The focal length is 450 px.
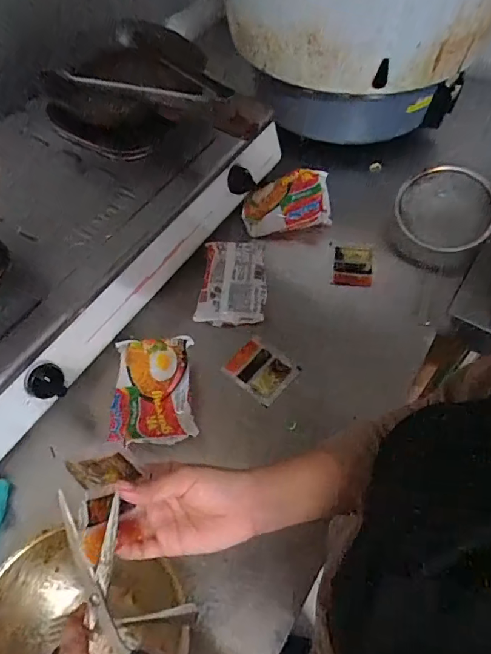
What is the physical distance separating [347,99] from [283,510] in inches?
26.78

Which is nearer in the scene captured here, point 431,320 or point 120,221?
point 120,221

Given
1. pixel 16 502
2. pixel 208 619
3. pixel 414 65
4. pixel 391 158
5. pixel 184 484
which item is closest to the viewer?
pixel 184 484

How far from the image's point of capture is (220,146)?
2.179 ft

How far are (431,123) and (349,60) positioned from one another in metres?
0.275

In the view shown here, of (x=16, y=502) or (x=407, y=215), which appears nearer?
(x=16, y=502)

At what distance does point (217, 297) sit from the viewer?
655 millimetres

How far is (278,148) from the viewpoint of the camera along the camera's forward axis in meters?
0.811

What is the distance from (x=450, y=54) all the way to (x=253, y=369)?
0.536 m

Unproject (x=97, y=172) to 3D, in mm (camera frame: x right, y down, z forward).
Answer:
(-210, -221, 648)

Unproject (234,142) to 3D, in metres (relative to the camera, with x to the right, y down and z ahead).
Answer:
(-0.016, -0.265, 0.652)

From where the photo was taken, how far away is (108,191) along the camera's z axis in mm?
633

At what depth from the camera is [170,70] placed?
76.1 cm

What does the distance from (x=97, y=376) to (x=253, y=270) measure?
274 mm

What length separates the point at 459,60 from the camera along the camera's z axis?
2.268 ft

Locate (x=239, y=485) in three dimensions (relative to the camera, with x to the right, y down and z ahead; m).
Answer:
(-0.004, 0.117, 0.334)

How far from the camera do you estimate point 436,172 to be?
0.733 m

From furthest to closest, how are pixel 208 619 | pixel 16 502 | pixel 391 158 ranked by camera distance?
1. pixel 391 158
2. pixel 16 502
3. pixel 208 619

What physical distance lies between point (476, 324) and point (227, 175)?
1.405 feet

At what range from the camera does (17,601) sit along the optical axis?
44.9 cm

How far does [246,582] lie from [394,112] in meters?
0.756

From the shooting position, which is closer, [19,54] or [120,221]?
[120,221]

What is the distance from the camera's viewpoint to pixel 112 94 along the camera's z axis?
25.71 inches
